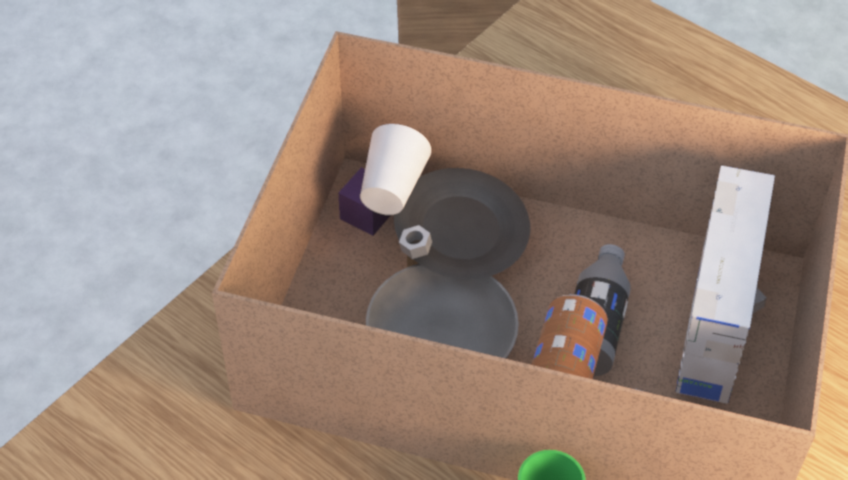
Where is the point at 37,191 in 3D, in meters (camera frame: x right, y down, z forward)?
(-0.838, -0.105, 3.009)

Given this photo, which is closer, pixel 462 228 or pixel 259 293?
pixel 259 293

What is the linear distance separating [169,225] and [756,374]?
165.1 centimetres

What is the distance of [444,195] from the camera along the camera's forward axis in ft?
5.512

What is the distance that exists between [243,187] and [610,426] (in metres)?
1.769

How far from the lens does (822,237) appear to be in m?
1.554

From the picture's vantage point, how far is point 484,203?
66.15 inches

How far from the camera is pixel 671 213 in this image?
1708mm

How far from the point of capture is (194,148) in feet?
10.146

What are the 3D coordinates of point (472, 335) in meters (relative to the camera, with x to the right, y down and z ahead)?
(0.057, 0.112, 1.622)

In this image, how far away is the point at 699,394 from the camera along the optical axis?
1.555 meters

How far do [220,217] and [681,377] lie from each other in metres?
1.614

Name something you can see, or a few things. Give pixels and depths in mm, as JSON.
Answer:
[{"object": "cup", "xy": [393, 167], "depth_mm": 1616}, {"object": "plate", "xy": [466, 222], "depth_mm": 1662}]

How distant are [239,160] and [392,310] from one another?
151.5cm

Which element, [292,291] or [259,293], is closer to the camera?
[259,293]

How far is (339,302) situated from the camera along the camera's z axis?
1.655 meters

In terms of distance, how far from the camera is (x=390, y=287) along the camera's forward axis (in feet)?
5.322
